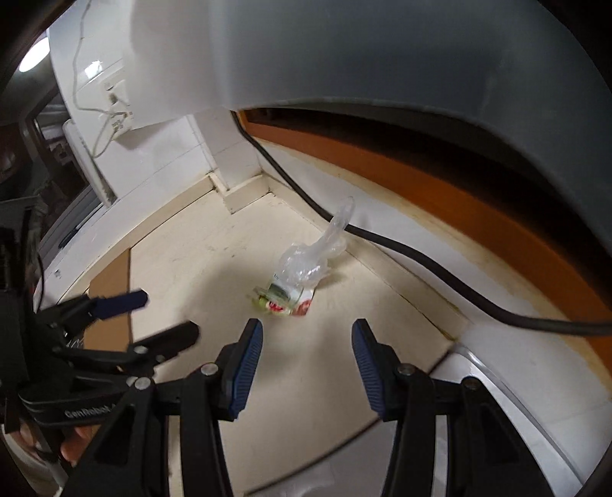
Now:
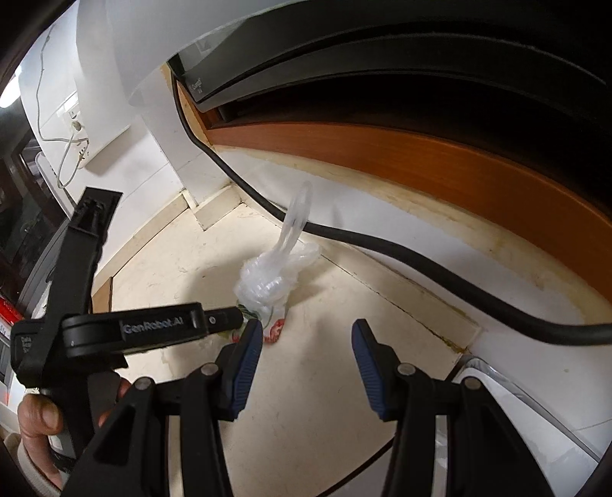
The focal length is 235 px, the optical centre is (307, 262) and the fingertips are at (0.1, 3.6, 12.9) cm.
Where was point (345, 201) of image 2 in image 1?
[375, 210]
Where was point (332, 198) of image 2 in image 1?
[363, 205]
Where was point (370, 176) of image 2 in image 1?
[401, 198]
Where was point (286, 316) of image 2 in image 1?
[313, 297]
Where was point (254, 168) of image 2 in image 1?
[296, 168]
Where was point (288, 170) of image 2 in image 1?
[331, 178]
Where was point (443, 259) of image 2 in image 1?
[448, 266]
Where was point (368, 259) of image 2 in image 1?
[383, 255]
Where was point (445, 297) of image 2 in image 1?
[444, 294]
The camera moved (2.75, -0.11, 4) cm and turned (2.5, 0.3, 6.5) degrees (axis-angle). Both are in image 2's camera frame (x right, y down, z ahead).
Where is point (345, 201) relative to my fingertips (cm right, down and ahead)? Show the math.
Same point in image 1: (375, 210)
Lens distortion: too large to triangulate
Estimated depth ≈ 15.1 cm
Right of the camera ≈ 2.5 cm
Down from the camera ≈ -4.1 cm
Offset = (right, down, depth) - fingertips = (2.5, -4.1, 15.1) - (0.1, 3.6, 12.9) = (2.4, -7.7, 2.2) cm
Between the fingers? no
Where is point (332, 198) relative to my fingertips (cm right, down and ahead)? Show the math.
Same point in image 1: (363, 205)
Lens distortion: too large to triangulate
Estimated depth ≈ 16.1 cm
Right of the camera ≈ 1.7 cm
Down from the camera ≈ -4.6 cm
Offset = (right, down, depth) - fingertips = (1.7, -4.6, 16.1) - (0.1, 3.6, 12.9) = (1.6, -8.2, 3.2) cm
Between the fingers? no
